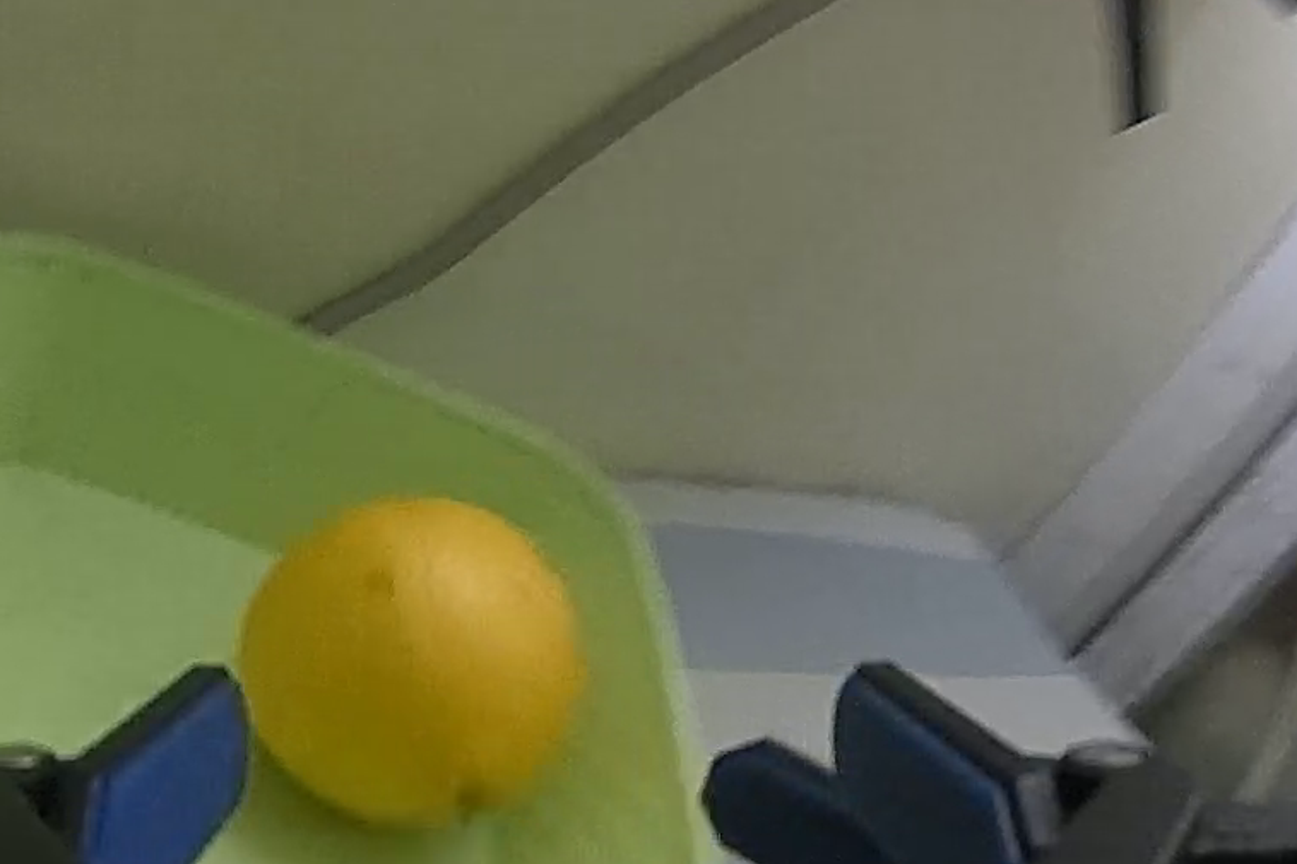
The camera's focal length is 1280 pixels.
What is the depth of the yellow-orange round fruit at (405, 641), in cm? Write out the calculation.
Physical size ≈ 6.2 cm
Edges: (358, 506), (465, 811)
Size in the image = √((465 - 358)² + (811 - 506)²) = 323 px
Depth = focal length · physical size / size in the image = 1280 · 6.2 / 323 = 24.6 cm
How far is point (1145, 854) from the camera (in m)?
0.082
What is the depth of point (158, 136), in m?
0.282
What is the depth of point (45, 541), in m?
0.272
